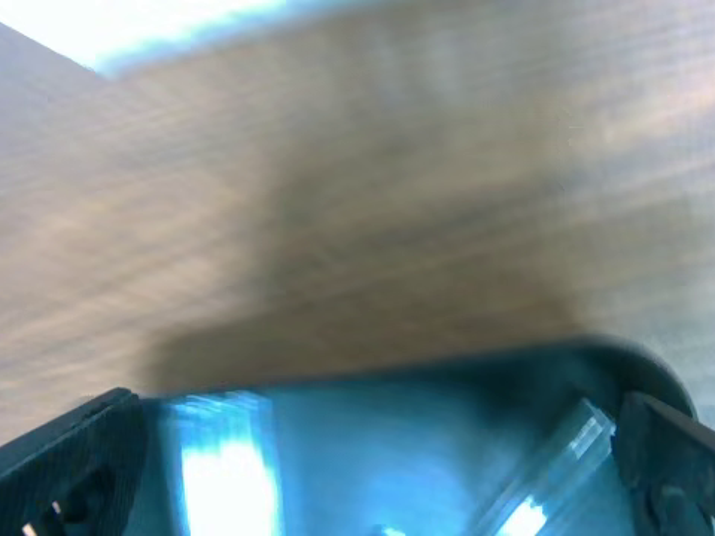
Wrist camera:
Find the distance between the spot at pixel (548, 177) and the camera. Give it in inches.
6.9 inches.

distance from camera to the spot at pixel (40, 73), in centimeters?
Roughly 25.5 centimeters from the viewpoint.

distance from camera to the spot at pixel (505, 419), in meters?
Around 0.170 meters.

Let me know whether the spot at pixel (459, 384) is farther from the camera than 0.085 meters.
yes

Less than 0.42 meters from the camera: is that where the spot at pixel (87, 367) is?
yes

